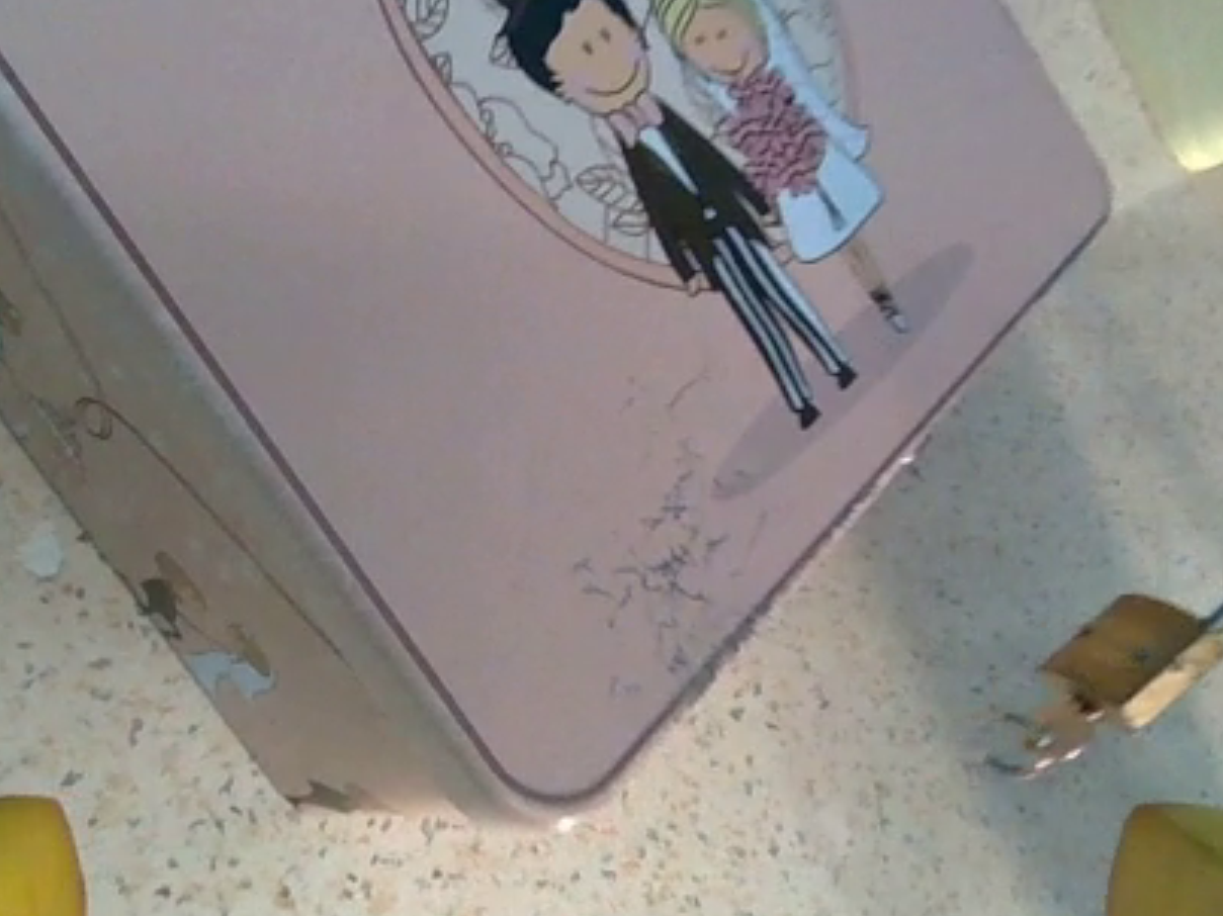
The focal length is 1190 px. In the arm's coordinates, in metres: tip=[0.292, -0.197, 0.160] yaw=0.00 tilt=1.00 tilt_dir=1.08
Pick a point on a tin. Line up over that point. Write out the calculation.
Tin: pixel (365, 222)
Going straight down, the gripper lands at: (93, 870)
Gap right in the image ≈ 0.004 m
Gap up in the image ≈ 0.091 m
Image right, in the arm's axes = (cos(yaw), sin(yaw)) = (cos(0.00), sin(0.00)) = (1.000, 0.000)
Image up, in the arm's axes = (-sin(yaw), cos(yaw)) = (0.000, 1.000)
Move = gap right × image right + gap up × image up = 0.004 × (1.000, 0.000) + 0.091 × (0.000, 1.000) = (0.004, 0.091) m
Target = tip + move = (0.292, -0.197) + (0.004, 0.091) = (0.296, -0.106) m
Length of the move = √(0.004² + 0.091²) = 0.091 m
Lined up before moving (within 0.02 m)? 0.091 ≥ 0.02, so no
